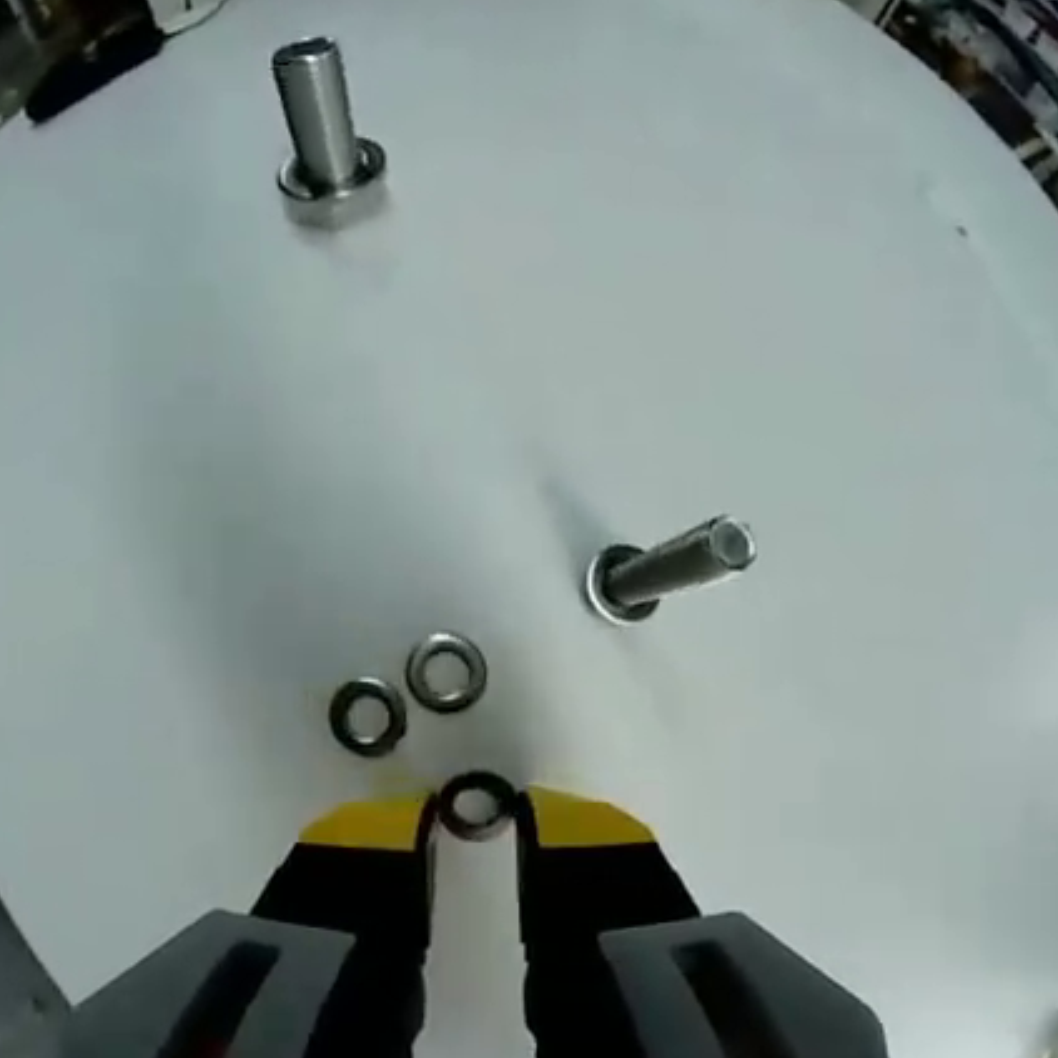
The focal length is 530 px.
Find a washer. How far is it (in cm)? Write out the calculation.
Position in the image: (445, 643)
Opposite edges: (407, 673), (487, 673)
Size in the image = 487 - 407 = 80 px
Real size ≈ 1.9 cm
Distance = focal length * real size / size in the image = 530 * 1.9 / 80 = 12.6 cm
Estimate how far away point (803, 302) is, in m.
0.143
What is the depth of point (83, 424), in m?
0.136
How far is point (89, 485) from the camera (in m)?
0.133
